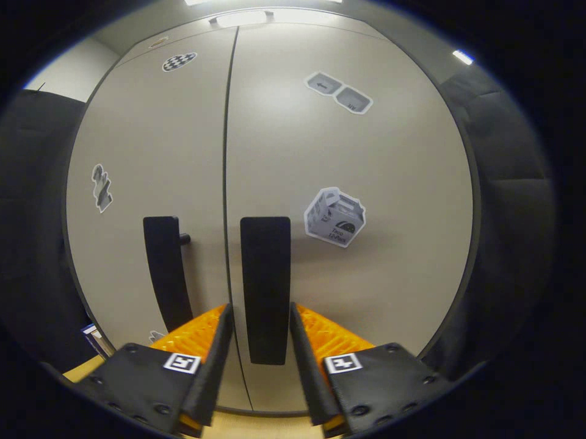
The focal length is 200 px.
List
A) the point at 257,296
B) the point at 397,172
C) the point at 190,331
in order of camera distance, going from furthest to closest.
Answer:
the point at 397,172 > the point at 257,296 > the point at 190,331

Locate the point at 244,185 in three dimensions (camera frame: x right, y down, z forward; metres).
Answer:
(-0.038, -0.031, 0.150)

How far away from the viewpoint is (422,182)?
0.498 feet

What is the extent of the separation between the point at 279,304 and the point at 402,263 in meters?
0.117

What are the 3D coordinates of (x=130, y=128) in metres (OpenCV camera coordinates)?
(-0.175, -0.120, 0.141)

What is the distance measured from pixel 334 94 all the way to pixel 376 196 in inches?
4.46

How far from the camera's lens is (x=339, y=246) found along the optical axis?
6.05 inches

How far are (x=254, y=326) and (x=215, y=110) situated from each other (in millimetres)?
212

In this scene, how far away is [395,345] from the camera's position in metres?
0.069

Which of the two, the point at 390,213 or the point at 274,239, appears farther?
the point at 390,213

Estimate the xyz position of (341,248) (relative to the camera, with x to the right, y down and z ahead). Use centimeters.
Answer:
(4.0, 2.6, 15.4)

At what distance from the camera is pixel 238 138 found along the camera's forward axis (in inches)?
5.79

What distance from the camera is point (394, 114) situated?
0.483ft

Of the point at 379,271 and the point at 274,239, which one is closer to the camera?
the point at 274,239

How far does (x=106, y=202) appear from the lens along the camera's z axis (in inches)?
5.70

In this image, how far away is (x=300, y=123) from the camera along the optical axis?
147 mm

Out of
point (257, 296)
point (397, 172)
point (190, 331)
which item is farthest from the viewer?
point (397, 172)

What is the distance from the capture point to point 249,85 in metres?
0.144

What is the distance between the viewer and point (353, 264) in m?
0.156

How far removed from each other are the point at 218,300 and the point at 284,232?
0.338 ft

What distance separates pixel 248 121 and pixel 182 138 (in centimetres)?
6.4
